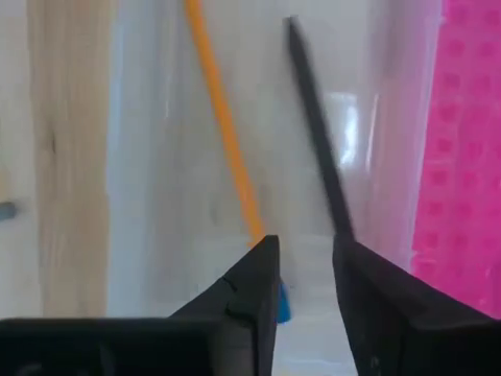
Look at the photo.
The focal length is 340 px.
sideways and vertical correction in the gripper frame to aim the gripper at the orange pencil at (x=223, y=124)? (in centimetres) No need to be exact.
4 cm left and 3 cm up.

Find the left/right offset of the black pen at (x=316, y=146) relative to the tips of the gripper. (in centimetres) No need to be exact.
1 cm right.

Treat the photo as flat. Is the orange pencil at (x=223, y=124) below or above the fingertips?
Above.

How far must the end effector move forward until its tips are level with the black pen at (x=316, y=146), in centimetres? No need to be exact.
8 cm.

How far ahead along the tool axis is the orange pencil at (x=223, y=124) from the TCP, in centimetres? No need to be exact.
8 cm.

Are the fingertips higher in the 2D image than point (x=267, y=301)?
Yes.

